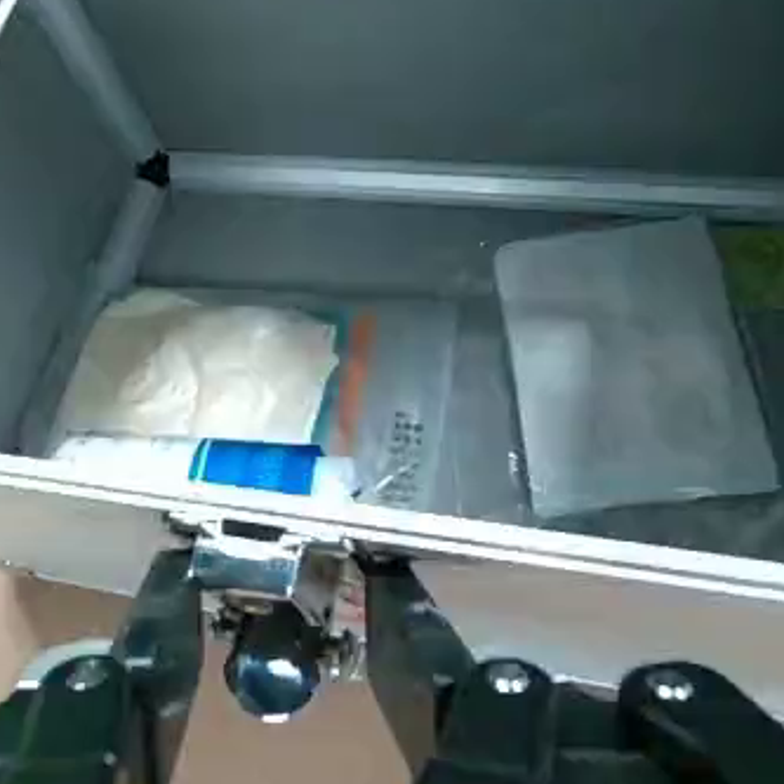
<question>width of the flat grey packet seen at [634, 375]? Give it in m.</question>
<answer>0.065 m.</answer>
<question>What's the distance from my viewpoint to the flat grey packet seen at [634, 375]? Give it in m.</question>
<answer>0.264 m.</answer>
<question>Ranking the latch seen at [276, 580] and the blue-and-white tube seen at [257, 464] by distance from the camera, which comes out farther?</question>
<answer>The blue-and-white tube.</answer>
